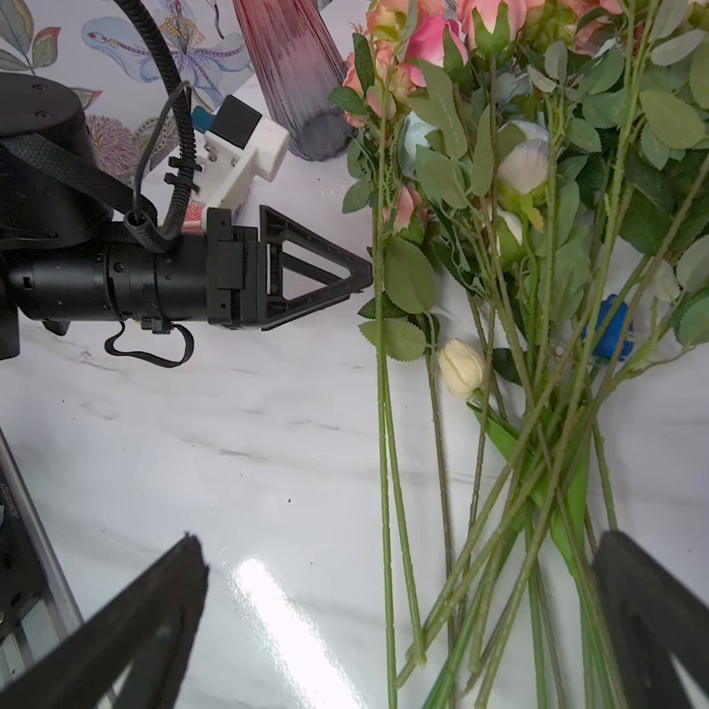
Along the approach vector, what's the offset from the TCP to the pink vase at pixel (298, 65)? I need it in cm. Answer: Estimated 40.5 centimetres.
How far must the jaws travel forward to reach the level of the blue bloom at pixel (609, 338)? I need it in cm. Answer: Around 18.9 centimetres forward.
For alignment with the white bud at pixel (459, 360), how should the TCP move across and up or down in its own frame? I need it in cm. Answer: The alignment correction needed for the white bud at pixel (459, 360) in the gripper's own frame is 4.4 centimetres right and 5.6 centimetres down.
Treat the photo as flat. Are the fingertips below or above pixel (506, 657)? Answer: In the photo, the fingertips are above pixel (506, 657).
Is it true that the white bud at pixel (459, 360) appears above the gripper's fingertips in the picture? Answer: Yes.
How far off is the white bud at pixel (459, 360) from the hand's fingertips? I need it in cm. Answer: I'd put it at 20.7 centimetres.
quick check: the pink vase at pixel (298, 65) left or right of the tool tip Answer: Pretty sure it's left.
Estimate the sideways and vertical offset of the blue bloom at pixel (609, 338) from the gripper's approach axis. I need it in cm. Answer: Move the gripper 14.7 centimetres right and 3.6 centimetres down.
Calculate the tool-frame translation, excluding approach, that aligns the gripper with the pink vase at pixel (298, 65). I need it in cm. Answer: The in-plane displacement from the gripper axis to the pink vase at pixel (298, 65) amounts to 10.3 centimetres left and 14.0 centimetres up.
